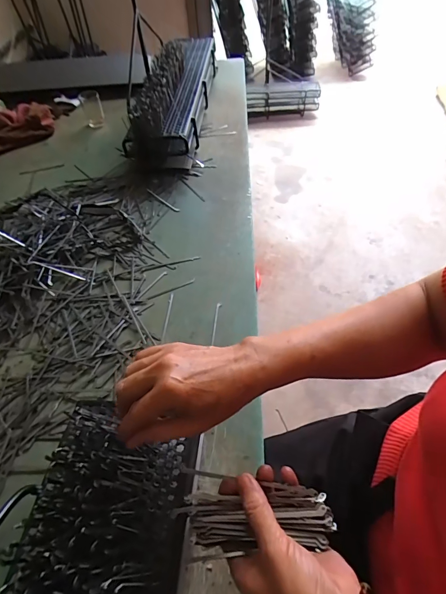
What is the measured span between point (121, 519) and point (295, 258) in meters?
1.29

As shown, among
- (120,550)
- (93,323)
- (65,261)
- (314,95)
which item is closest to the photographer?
(120,550)

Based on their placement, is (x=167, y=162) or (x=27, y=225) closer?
(x=27, y=225)

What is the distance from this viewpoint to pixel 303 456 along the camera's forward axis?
0.46 meters

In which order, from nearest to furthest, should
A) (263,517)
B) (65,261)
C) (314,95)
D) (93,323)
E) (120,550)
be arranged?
(263,517) → (120,550) → (93,323) → (65,261) → (314,95)

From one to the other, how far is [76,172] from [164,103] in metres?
0.28

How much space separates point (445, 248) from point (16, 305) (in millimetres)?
1650

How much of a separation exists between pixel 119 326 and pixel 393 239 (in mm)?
1371

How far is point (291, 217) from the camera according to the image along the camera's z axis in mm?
1652

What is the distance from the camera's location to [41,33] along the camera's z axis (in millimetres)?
1572

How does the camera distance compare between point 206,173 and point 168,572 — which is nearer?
point 168,572

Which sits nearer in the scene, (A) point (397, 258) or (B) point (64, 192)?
(B) point (64, 192)

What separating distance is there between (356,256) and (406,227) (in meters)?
0.31

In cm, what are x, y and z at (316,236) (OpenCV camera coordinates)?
(41.9, -27.4, 155.5)

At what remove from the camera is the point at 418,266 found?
4.705 ft

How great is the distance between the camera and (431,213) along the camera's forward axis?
5.467 feet

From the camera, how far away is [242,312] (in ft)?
1.85

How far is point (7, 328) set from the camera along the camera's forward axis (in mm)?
563

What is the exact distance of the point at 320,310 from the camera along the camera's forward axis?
131.3cm

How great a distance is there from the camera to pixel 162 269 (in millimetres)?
629

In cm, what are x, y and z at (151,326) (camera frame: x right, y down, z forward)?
(-11.4, 4.7, 55.2)

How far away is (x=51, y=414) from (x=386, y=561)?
1.390 ft

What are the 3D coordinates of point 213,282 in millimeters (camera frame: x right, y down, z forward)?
(-18, -26, 611)
